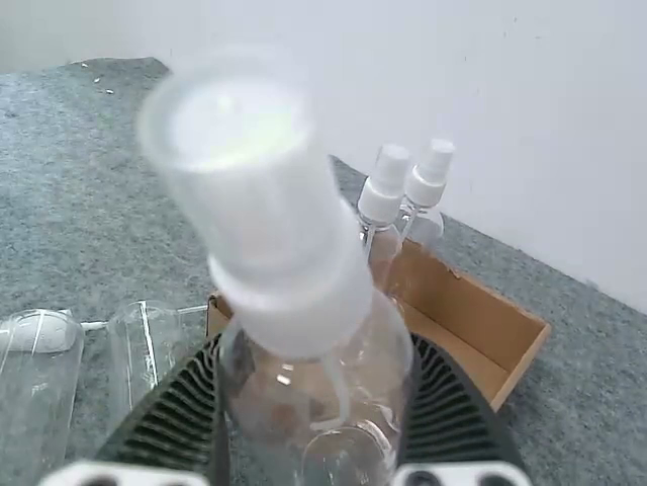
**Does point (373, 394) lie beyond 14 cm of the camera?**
No.

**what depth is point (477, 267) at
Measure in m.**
Depth: 0.422 m.

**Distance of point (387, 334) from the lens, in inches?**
4.0 in from the camera.

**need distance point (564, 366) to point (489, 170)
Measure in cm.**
It's about 19.3 cm.

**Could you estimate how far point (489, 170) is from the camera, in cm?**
The depth is 44.5 cm.

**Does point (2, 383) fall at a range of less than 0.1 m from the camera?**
No.

